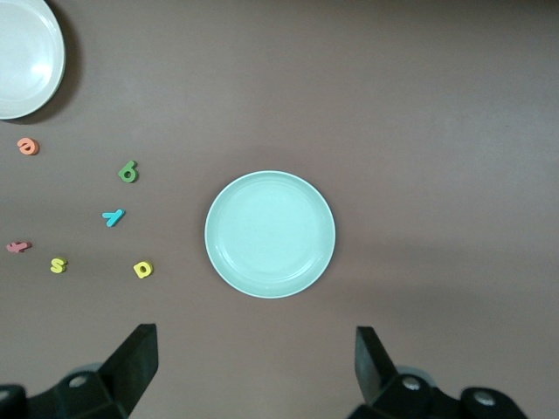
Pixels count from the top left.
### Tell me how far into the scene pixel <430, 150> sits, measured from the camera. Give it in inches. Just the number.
20.3

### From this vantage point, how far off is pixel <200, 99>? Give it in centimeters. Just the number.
51.4

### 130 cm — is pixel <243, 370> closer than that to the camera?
Yes

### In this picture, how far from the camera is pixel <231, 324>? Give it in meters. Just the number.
0.564

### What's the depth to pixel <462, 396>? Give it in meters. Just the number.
0.098

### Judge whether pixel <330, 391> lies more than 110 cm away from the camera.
No

